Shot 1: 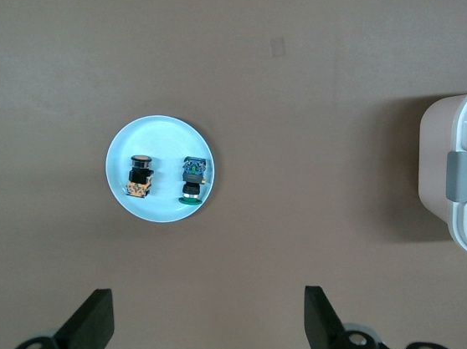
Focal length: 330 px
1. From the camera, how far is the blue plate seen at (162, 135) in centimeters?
55.3
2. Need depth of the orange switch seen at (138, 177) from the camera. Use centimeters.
54.1
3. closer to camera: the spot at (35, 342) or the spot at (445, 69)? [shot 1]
spot at (35, 342)
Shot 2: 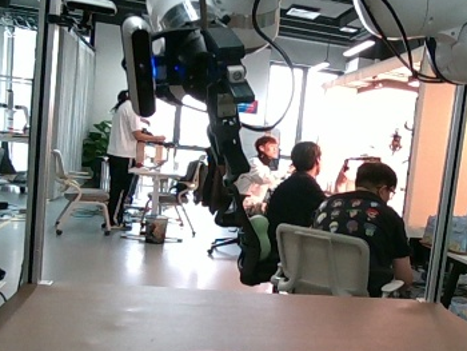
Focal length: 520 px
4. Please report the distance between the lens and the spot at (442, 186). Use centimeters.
152.7
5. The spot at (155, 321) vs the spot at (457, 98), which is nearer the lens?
spot at (155, 321)
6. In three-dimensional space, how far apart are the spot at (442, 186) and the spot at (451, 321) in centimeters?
40.9
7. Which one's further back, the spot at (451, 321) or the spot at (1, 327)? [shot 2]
spot at (451, 321)
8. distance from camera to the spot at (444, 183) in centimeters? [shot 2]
151.7
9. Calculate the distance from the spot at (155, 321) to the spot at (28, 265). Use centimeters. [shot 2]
41.0
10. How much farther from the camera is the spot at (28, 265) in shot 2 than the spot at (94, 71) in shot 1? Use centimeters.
91.0
